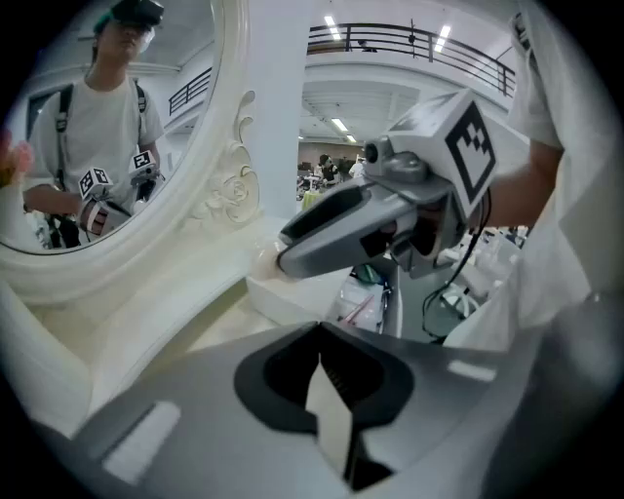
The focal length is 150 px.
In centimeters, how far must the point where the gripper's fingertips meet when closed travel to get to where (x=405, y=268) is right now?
9.5

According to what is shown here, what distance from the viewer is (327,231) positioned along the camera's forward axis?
0.357ft

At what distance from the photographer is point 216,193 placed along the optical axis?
0.846ft

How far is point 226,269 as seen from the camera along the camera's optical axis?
0.23 m

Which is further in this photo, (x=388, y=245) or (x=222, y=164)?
(x=222, y=164)

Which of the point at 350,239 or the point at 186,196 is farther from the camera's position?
the point at 186,196

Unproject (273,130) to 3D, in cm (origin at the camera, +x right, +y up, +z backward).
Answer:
(-12.3, 37.0, -37.5)

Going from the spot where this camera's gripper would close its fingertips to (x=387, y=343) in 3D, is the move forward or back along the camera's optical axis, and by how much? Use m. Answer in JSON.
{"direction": "back", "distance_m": 0.057}

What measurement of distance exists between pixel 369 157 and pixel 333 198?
2.16 inches

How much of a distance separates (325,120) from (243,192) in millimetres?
4536

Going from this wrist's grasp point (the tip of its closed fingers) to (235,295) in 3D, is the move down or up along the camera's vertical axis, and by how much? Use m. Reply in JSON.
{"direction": "down", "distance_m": 0.048}

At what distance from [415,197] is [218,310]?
34.8 cm

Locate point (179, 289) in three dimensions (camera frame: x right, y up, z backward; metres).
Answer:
(-0.206, -0.063, -0.176)

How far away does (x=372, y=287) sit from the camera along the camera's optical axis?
316mm

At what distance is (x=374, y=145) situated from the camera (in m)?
0.12

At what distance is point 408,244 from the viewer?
124 millimetres

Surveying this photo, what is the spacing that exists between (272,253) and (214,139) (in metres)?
0.26

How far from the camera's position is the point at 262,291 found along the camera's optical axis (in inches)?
8.66

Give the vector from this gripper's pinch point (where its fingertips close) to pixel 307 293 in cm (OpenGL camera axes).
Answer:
(-1.7, -1.8, -11.8)

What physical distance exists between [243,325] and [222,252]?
145mm

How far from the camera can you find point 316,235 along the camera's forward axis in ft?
0.36

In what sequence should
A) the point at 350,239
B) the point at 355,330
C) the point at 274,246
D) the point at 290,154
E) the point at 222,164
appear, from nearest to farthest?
the point at 355,330 → the point at 350,239 → the point at 274,246 → the point at 222,164 → the point at 290,154

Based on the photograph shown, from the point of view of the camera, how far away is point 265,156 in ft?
1.27

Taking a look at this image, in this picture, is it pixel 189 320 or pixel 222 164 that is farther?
pixel 222 164

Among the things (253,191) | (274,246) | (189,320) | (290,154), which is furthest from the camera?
(290,154)

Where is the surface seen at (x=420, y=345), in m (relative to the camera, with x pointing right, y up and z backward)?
(0.044, -0.040, -0.046)

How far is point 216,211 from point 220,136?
0.493 ft
